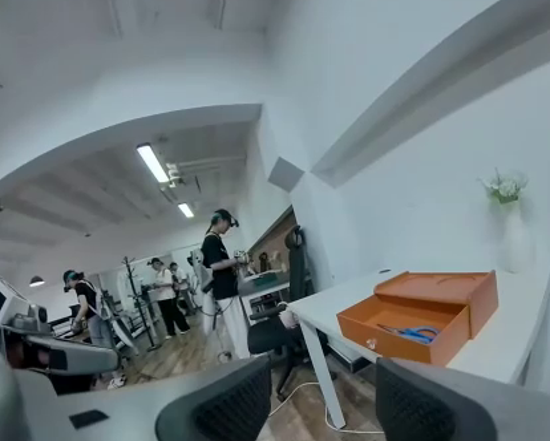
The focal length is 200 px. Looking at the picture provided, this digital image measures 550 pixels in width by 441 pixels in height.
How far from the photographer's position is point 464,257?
0.570 metres

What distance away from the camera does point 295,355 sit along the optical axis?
143.3 cm

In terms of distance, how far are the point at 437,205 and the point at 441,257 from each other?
0.758 feet

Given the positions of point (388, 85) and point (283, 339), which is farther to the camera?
point (283, 339)

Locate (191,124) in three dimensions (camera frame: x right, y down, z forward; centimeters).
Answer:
(-73.7, -84.9, 172.8)

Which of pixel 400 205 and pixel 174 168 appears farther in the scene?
pixel 174 168

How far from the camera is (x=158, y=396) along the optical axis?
1.76 inches

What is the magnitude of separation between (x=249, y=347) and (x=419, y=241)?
1.321 meters

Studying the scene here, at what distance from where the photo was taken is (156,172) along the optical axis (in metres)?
3.628

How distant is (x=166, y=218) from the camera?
20.536 ft

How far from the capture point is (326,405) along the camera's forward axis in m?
0.928

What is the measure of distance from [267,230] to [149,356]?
10.358 feet

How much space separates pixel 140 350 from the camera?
3367mm

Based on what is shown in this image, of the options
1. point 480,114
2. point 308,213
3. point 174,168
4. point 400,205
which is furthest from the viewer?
point 174,168

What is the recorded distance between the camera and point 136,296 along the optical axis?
11.798 ft

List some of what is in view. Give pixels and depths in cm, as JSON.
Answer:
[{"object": "box", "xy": [383, 320], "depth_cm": 39.5}]

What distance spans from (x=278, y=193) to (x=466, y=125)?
2.120 meters

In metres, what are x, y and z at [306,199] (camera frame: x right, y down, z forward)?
(0.232, -0.160, 1.527)
